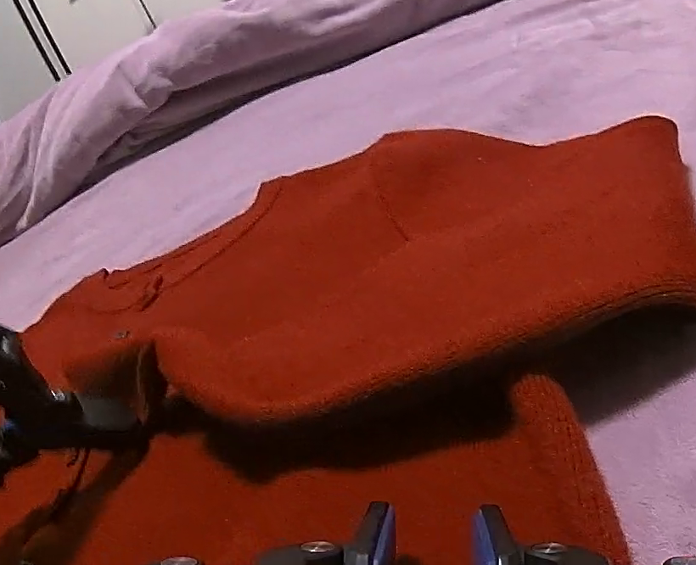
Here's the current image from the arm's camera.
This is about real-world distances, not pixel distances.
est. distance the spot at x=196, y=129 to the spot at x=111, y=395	71.0 centimetres
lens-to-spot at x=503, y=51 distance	55.8 centimetres
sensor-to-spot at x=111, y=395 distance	26.0 centimetres
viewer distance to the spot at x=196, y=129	90.3 centimetres
